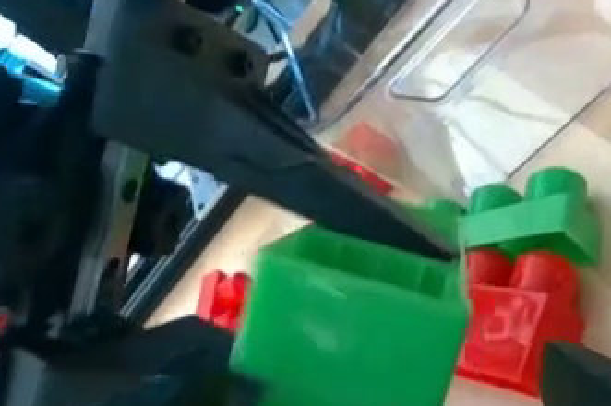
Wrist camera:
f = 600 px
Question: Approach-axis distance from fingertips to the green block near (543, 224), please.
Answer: Approx. 14.7 cm.

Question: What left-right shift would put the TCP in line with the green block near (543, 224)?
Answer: Something like 7.6 cm right.

